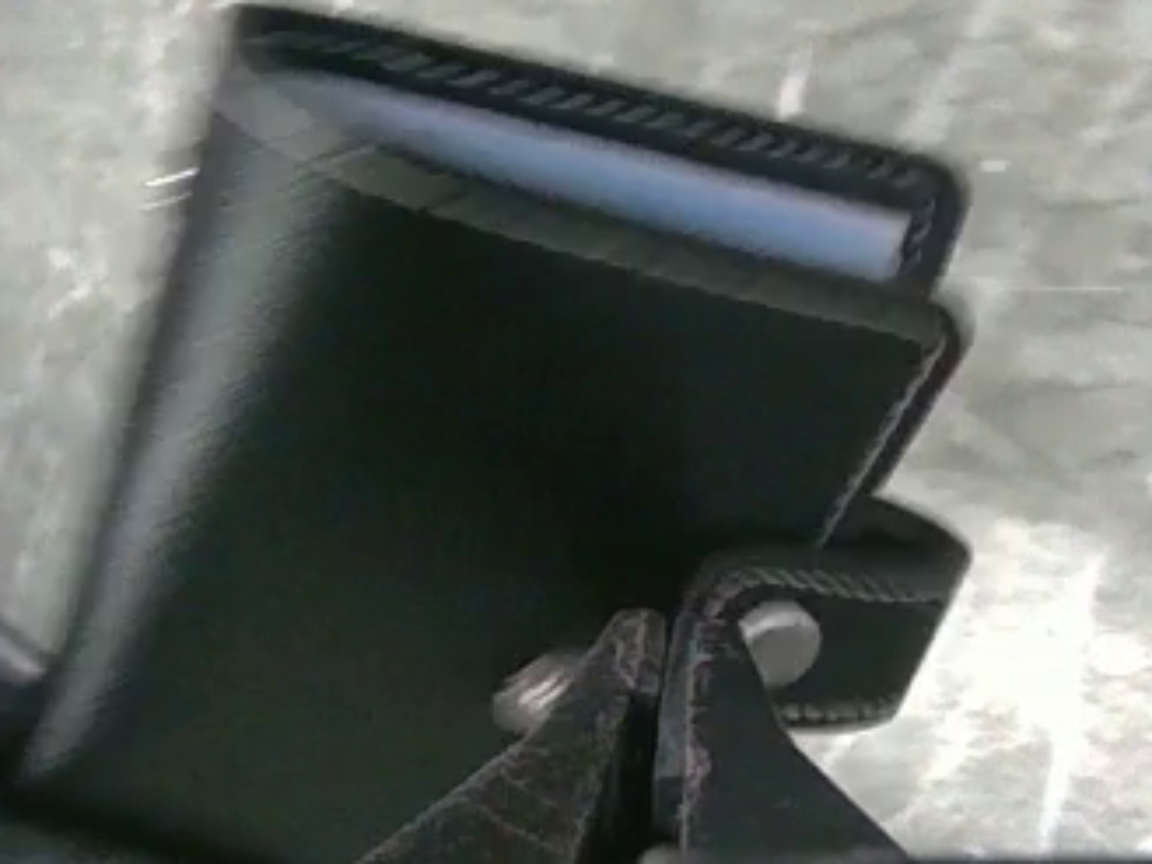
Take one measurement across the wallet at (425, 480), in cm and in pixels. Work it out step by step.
Actual span ≈ 8.6 cm
Endpoints: (128, 406), (940, 609)
Span in pixels = √((940 - 128)² + (609 - 406)²) = 837 px
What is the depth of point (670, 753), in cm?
10.6
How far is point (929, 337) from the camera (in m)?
0.140
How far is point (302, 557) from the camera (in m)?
0.142
